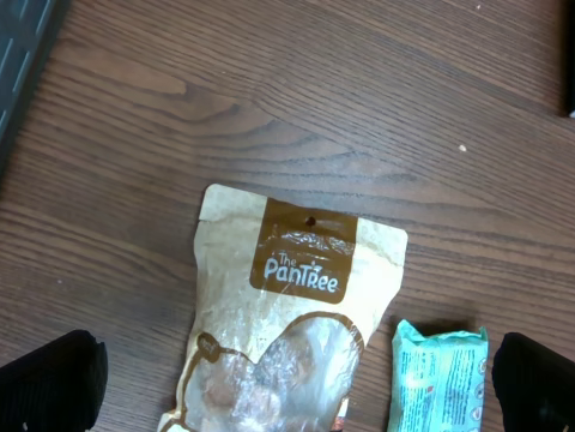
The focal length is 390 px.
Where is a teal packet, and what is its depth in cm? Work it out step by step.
Location: (439, 361)
Opposite edges: (393, 375), (483, 381)
Size in pixels = √((483 - 393)² + (381 - 375)²) = 90 px
Physical size ≈ 6.9 cm
Depth = focal length × physical size / size in pixels = 390 × 6.9 / 90 = 29.9 cm
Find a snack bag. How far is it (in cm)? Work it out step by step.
Location: (301, 265)
Opposite edges: (197, 309), (366, 342)
Size in pixels = √((366 - 197)² + (342 - 309)²) = 172 px
Physical size ≈ 12.6 cm
Depth = focal length × physical size / size in pixels = 390 × 12.6 / 172 = 28.6 cm
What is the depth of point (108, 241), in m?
0.28
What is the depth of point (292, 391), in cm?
27.2
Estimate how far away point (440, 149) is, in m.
0.31
